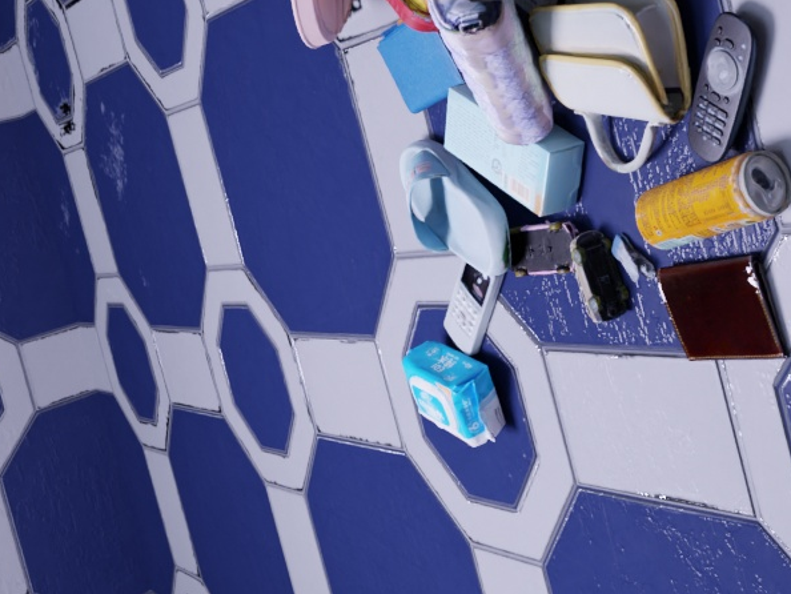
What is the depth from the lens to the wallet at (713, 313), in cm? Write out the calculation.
Edge pixels: (658, 271), (783, 356)
True span across the view ~ 13.6 cm
Apparent span = sqrt((783 - 658)**2 + (356 - 271)**2) = 151 px
Focal length ~ 1220 px
Depth = focal length * true span / apparent span = 1220 * 13.6 / 151 = 109.9 cm
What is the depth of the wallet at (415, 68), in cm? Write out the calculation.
Edge pixels: (400, 24), (439, 104)
True span across the view ~ 10.0 cm
Apparent span = sqrt((439 - 400)**2 + (104 - 24)**2) = 89 px
Depth = focal length * true span / apparent span = 1220 * 10.0 / 89 = 137.1 cm
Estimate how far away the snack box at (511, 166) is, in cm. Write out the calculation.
Edge pixels: (445, 124), (581, 183)
True span across the view ~ 15.5 cm
Apparent span = sqrt((581 - 445)**2 + (183 - 124)**2) = 148 px
Depth = focal length * true span / apparent span = 1220 * 15.5 / 148 = 127.8 cm
